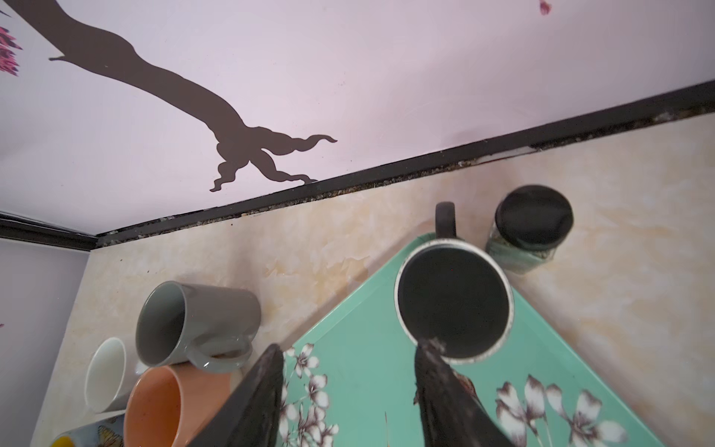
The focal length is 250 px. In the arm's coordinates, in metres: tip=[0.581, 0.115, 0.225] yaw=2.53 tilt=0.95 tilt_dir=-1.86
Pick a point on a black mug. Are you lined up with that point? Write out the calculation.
Black mug: pixel (454, 306)
Going straight down, the gripper lands at: (421, 338)
Error right in the image ≈ 0.039 m
Error up in the image ≈ 0.023 m
Image right, in the arm's axes = (cos(yaw), sin(yaw)) = (cos(2.53), sin(2.53)) = (-0.819, 0.574)
Image up, in the arm's axes = (-sin(yaw), cos(yaw)) = (-0.574, -0.819)
Move = error right × image right + error up × image up = 0.039 × (-0.819, 0.574) + 0.023 × (-0.574, -0.819) = (-0.045, 0.004) m
Goal = tip + move = (0.581, 0.115) + (-0.045, 0.004) = (0.536, 0.119) m
Length of the move = √((-0.045)² + 0.004²) = 0.045 m
Lined up (within 0.02 m)? 0.045 ≥ 0.02, so no
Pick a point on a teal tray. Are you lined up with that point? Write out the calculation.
Teal tray: pixel (542, 340)
Going straight down, the gripper lands at: (421, 338)
Error right in the image ≈ 0.105 m
Error up in the image ≈ -0.001 m
Image right, in the arm's axes = (cos(yaw), sin(yaw)) = (cos(2.53), sin(2.53)) = (-0.819, 0.574)
Image up, in the arm's axes = (-sin(yaw), cos(yaw)) = (-0.574, -0.819)
Move = error right × image right + error up × image up = 0.105 × (-0.819, 0.574) + (-0.001) × (-0.574, -0.819) = (-0.085, 0.061) m
Goal = tip + move = (0.581, 0.115) + (-0.085, 0.061) = (0.496, 0.176) m
Length of the move = √((-0.085)² + 0.061²) = 0.105 m
Lined up (within 0.02 m)? 0.105 ≥ 0.02, so no
